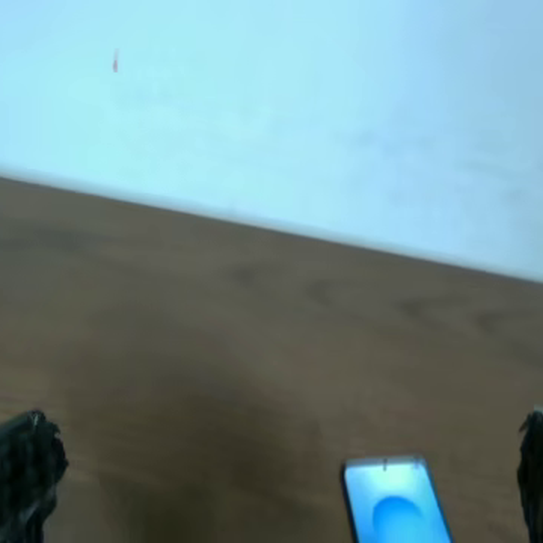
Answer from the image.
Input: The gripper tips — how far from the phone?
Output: Close to 0.328 m.
